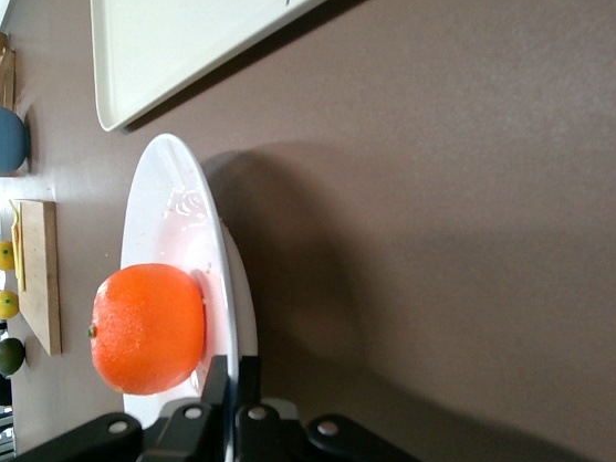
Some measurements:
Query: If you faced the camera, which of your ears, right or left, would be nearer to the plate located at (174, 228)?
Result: right
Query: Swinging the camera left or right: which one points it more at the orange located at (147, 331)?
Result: left
